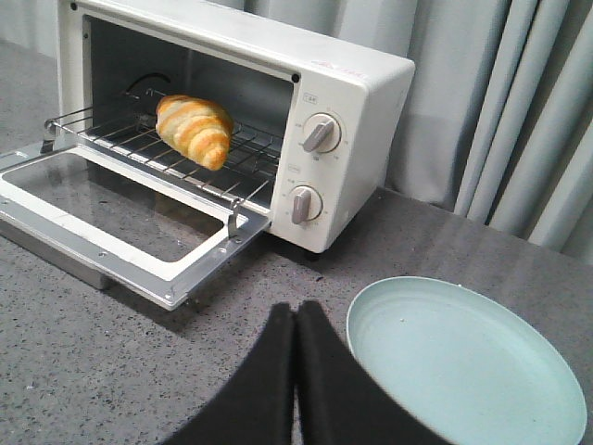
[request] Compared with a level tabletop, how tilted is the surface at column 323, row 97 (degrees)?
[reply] About 86°.
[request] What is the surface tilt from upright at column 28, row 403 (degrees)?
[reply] About 90°.
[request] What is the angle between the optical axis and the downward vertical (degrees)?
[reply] About 60°.
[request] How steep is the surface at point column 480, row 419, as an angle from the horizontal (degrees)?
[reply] About 0°.
